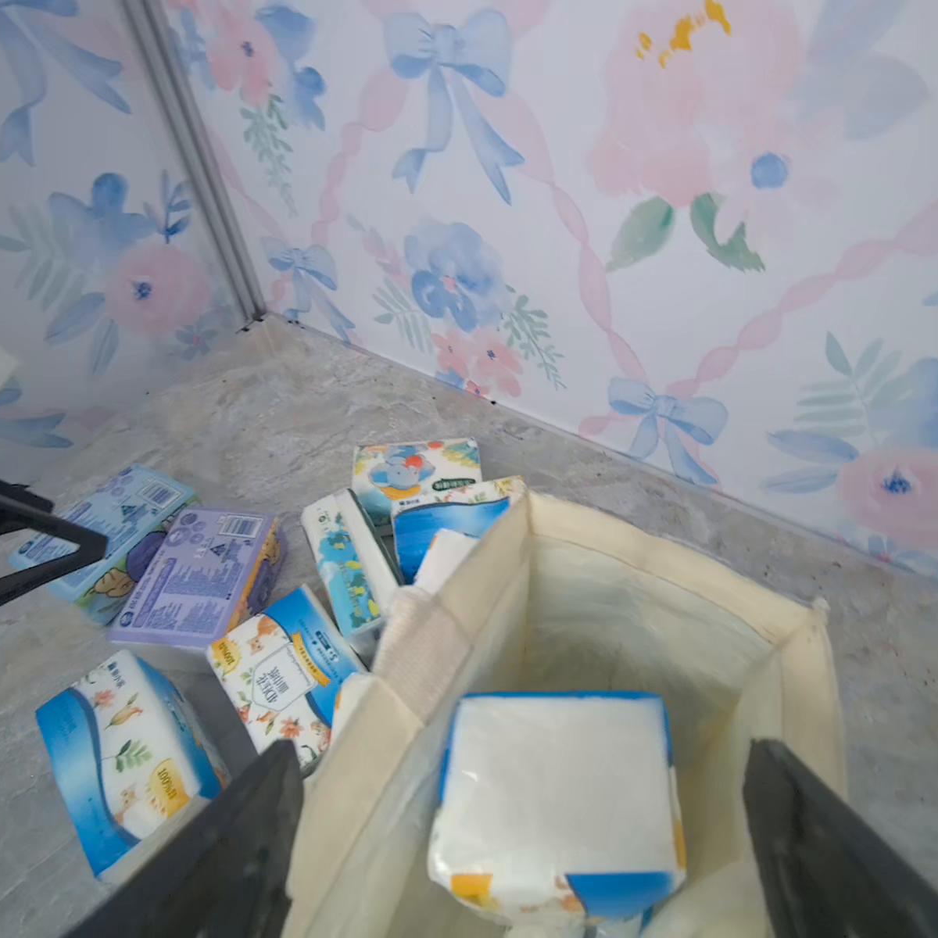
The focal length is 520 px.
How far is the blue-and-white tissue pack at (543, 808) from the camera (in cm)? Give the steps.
Actual size ≈ 8.9 cm
Edges: (437, 811), (678, 806)
Size in pixels = √((678 − 437)² + (811 − 806)²) = 241 px
Depth = focal length × actual size ÷ size in pixels = 520 × 8.9 ÷ 241 = 19.2 cm
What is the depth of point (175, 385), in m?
0.721
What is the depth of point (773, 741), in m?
0.091
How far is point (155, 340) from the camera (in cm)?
79.3
